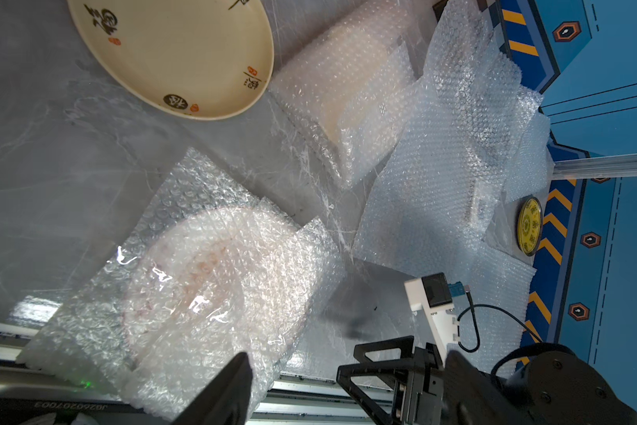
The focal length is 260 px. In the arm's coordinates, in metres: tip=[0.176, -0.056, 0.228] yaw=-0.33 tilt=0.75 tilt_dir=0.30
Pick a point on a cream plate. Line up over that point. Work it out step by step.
Cream plate: at (182, 42)
Where the gripper would land: (228, 264)
Error right in the picture ≈ -0.029 m
Error up in the picture ≈ 0.189 m
Picture right, in the arm's axes = (cos(yaw), sin(yaw)) = (cos(-0.33), sin(-0.33)) = (0.946, -0.324)
Picture up, in the arm's axes = (-sin(yaw), cos(yaw)) = (0.324, 0.946)
Move = error right × picture right + error up × picture up = -0.029 × (0.946, -0.324) + 0.189 × (0.324, 0.946) = (0.034, 0.188) m
New position = tip + move = (0.176, -0.056) + (0.034, 0.188) = (0.210, 0.132) m
Distance to move = √(0.034² + 0.188²) = 0.191 m
Lined up to begin with (within 0.02 m)? 0.191 ≥ 0.02, so no
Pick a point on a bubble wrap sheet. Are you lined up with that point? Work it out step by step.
Bubble wrap sheet: at (213, 282)
Where the gripper would land: (228, 264)
Error right in the picture ≈ -0.013 m
Error up in the picture ≈ -0.014 m
Picture right, in the arm's axes = (cos(yaw), sin(yaw)) = (cos(-0.33), sin(-0.33)) = (0.946, -0.324)
Picture up, in the arm's axes = (-sin(yaw), cos(yaw)) = (0.324, 0.946)
Move = error right × picture right + error up × picture up = -0.013 × (0.946, -0.324) + (-0.014) × (0.324, 0.946) = (-0.017, -0.009) m
New position = tip + move = (0.176, -0.056) + (-0.017, -0.009) = (0.159, -0.065) m
Distance to move = √((-0.017)² + (-0.009)²) = 0.019 m
Lined up (within 0.02 m)? 0.019 < 0.02, so yes
